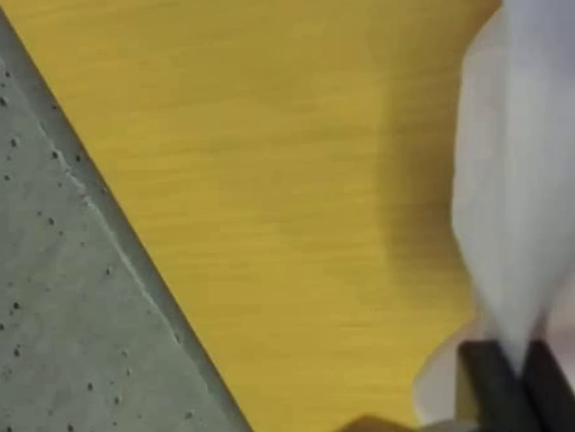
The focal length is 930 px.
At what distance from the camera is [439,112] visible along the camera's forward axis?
249 millimetres

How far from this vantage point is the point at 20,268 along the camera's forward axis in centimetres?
28.7

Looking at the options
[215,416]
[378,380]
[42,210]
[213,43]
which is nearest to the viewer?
[213,43]

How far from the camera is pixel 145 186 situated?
308 millimetres

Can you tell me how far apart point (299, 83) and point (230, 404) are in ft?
0.544

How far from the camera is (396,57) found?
9.58 inches

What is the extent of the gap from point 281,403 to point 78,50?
0.158m

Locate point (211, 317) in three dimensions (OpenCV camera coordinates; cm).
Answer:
(-2.8, 3.8, 34.2)

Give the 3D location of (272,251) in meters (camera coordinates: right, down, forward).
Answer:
(-0.005, 0.012, 0.307)

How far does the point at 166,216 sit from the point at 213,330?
5.5 cm

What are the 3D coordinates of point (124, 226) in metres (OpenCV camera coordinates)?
(-0.055, 0.004, 0.325)

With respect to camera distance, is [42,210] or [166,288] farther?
[166,288]

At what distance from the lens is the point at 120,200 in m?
0.317

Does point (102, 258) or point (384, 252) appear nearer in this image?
point (384, 252)

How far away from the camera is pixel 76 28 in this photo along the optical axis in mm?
275

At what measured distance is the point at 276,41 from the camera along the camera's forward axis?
0.253m

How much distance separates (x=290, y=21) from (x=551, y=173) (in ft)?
0.371

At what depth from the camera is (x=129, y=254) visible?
1.088ft

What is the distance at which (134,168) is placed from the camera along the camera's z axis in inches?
11.98

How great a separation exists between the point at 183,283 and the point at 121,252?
0.024 m

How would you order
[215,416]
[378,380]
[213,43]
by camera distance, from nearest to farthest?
[213,43] < [378,380] < [215,416]

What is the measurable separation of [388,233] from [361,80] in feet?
0.175
